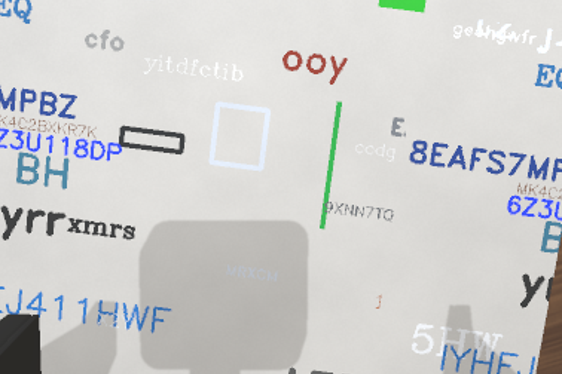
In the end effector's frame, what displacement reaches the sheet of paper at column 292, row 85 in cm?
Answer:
left by 0.9 cm, then up by 4.5 cm, then forward by 11.5 cm
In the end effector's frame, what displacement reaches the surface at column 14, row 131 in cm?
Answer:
left by 10.9 cm, then up by 2.8 cm, then forward by 11.5 cm
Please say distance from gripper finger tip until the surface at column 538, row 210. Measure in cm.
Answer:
14.1 cm
